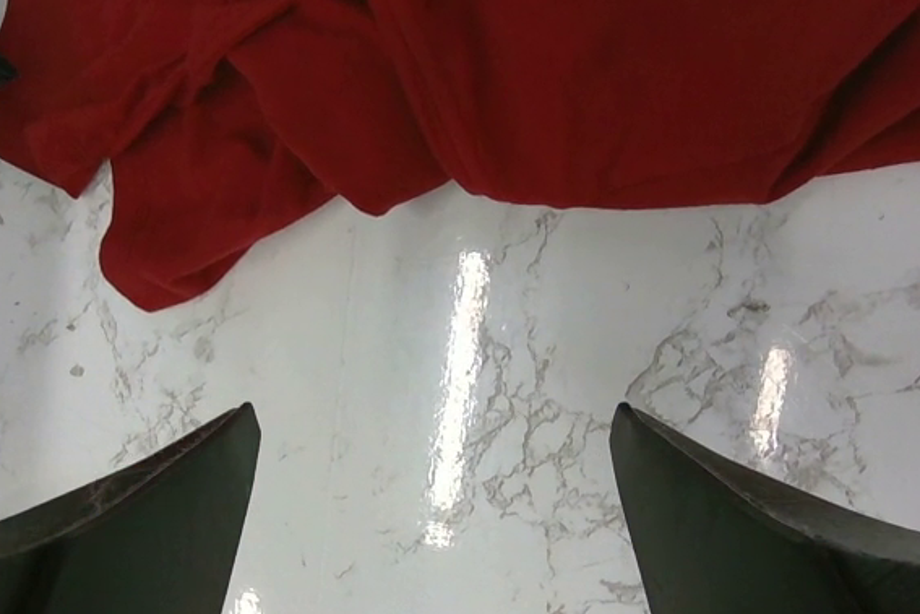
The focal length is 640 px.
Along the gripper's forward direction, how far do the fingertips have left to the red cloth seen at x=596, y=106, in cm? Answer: 10.8
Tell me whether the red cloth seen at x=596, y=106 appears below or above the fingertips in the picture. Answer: above
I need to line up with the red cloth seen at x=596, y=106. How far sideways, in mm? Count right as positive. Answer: +53
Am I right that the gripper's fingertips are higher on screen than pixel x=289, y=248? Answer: no
